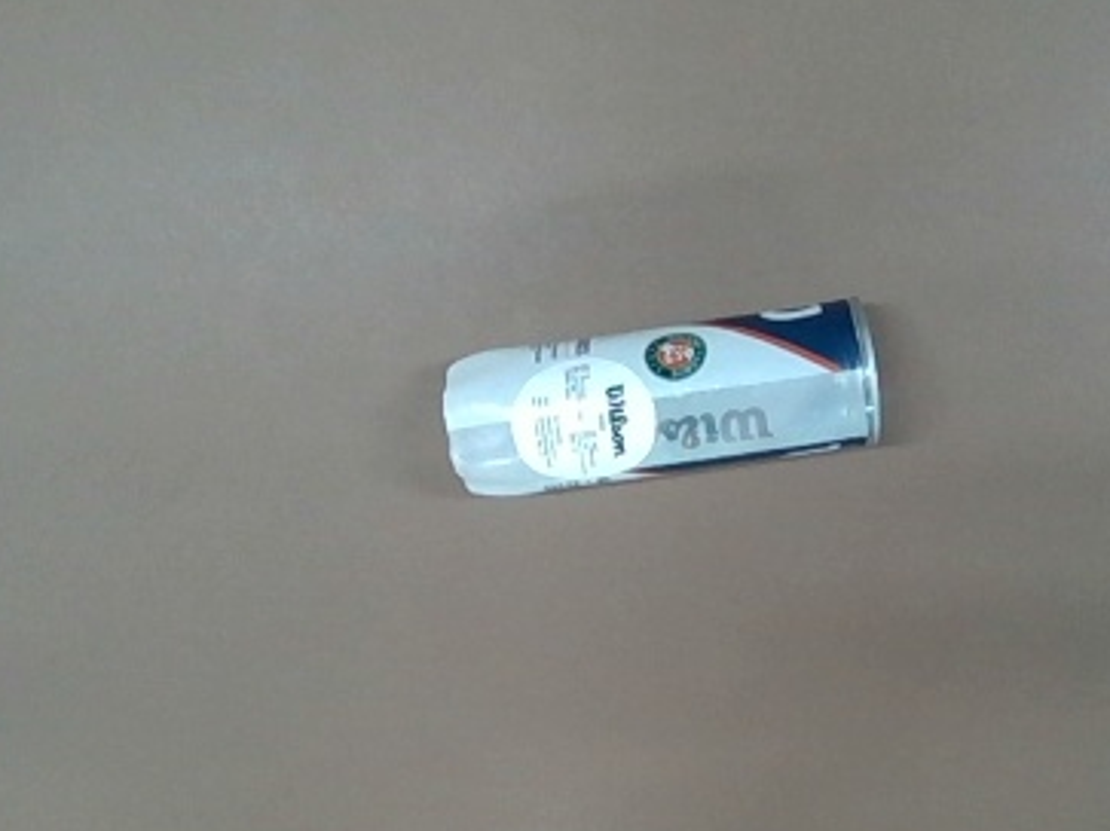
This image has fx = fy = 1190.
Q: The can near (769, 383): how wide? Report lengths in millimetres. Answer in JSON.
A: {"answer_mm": 72}
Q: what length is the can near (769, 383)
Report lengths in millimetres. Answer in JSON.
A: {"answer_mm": 208}
